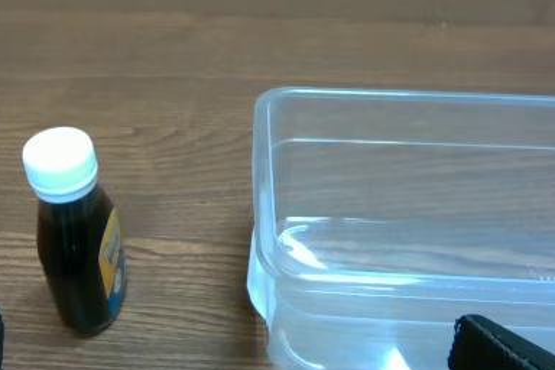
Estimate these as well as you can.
Question: How far off is the container @ (450, 205) from the hand's fingertips?
Answer: about 26.3 centimeters

